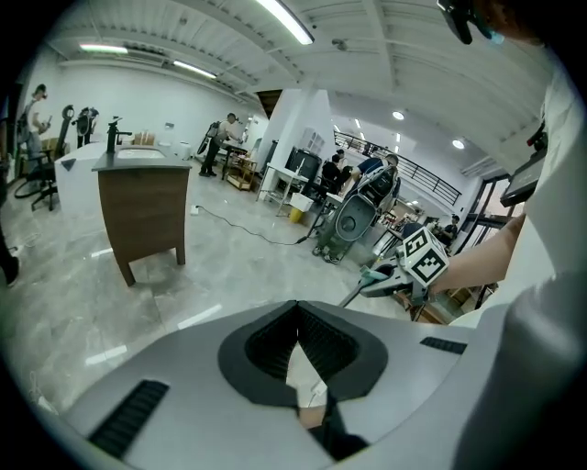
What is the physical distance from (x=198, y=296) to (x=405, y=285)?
3.512ft

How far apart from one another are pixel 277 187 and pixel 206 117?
3675 millimetres

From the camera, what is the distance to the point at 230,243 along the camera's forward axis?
134.9cm

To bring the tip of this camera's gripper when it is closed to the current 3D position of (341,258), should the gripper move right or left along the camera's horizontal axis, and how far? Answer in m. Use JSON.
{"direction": "right", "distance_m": 0.673}

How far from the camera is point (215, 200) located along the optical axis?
198.9cm

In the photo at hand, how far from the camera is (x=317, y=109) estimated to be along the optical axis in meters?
3.31

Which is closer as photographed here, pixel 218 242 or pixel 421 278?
pixel 421 278

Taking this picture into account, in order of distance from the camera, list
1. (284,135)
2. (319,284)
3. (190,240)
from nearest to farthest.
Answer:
(190,240), (319,284), (284,135)

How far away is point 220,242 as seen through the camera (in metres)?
1.29

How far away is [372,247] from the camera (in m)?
2.32

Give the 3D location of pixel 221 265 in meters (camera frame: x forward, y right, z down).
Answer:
(1.074, -0.615, 0.267)

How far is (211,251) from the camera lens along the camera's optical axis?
3.788 ft

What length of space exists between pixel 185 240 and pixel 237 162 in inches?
107.37

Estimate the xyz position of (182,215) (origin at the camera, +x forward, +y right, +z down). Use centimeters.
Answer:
(70.6, -67.6, -11.3)

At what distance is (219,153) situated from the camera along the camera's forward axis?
11.466 ft

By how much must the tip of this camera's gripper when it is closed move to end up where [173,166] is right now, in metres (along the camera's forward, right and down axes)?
(0.392, -0.587, -0.376)

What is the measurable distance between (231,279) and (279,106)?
3.69 meters

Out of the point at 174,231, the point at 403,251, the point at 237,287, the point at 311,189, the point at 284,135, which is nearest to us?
the point at 403,251

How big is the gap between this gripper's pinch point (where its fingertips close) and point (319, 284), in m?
1.39

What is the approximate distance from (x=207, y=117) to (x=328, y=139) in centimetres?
430.5

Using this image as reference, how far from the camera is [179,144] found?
3071 mm

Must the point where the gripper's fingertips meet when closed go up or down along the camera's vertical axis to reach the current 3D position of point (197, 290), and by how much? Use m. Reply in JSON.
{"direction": "down", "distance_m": 0.335}

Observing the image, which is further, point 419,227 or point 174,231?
point 419,227

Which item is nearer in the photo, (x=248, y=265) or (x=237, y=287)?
(x=237, y=287)

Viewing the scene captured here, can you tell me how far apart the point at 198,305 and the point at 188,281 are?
207mm

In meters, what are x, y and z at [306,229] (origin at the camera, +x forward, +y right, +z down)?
(2.507, 0.214, -0.089)

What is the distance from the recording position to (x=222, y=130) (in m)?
2.45
